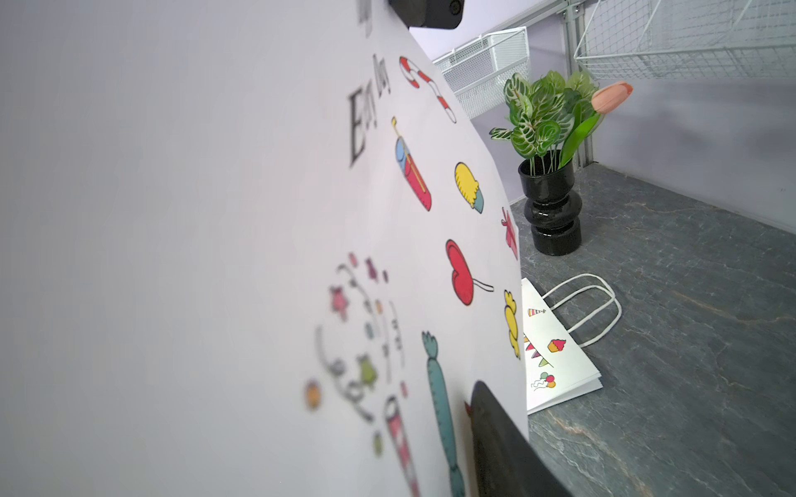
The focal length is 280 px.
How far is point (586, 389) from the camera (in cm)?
37.9
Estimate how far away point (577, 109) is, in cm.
45.6
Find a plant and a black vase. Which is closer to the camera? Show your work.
Plant: pixel (554, 118), depth ≈ 43.9 cm
Black vase: pixel (554, 204), depth ≈ 52.4 cm
Compare the depths: 43.9 < 52.4
Closer: plant
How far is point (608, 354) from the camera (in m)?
0.403
